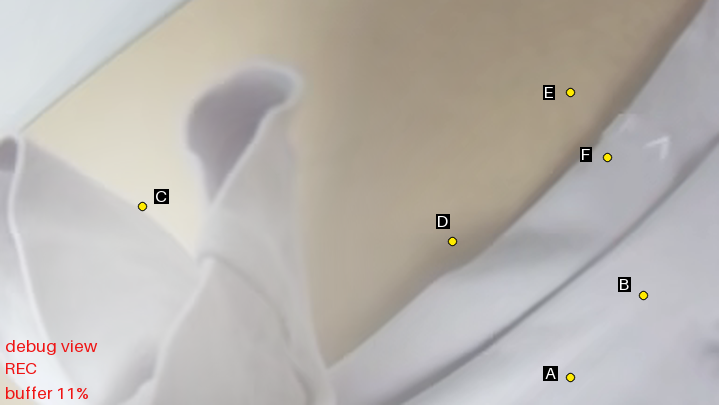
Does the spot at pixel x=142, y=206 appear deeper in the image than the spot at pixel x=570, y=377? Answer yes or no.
yes
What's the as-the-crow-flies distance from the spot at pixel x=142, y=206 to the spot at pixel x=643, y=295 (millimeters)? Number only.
257
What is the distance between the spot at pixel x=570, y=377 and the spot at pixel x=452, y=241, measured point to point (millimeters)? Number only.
79
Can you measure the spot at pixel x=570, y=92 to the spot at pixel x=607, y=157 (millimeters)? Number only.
35
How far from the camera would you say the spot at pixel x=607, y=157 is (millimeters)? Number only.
276
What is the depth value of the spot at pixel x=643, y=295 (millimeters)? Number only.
254
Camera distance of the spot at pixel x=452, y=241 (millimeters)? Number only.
285
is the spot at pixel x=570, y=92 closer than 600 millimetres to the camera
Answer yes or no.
yes
